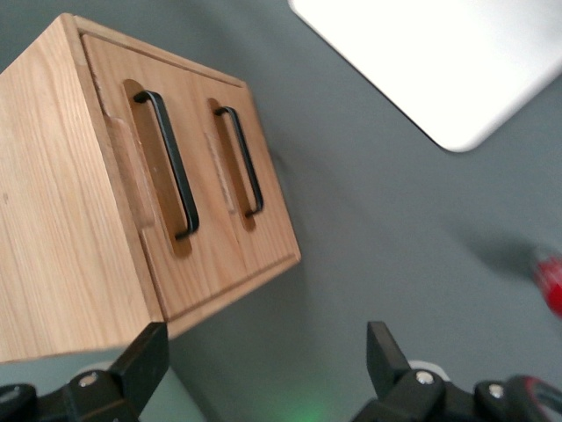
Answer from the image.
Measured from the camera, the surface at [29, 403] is 0.092m away.
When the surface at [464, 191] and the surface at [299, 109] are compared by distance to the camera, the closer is the surface at [464, 191].
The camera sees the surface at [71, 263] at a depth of 0.351m.
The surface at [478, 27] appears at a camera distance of 0.443m.
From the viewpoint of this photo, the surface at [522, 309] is 0.463m away.
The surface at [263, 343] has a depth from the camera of 0.675m.
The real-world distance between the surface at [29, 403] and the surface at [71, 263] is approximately 0.301m.
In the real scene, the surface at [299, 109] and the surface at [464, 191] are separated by 0.286m, point to point.
